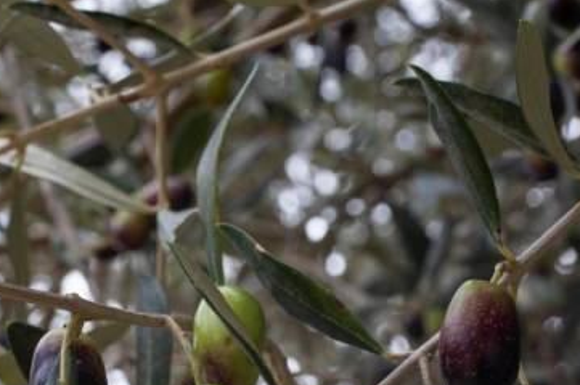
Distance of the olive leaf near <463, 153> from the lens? 34.1 centimetres
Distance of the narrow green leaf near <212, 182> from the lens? 36.9 centimetres
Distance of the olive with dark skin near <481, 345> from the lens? 31.4 centimetres
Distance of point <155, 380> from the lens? 37.5 centimetres
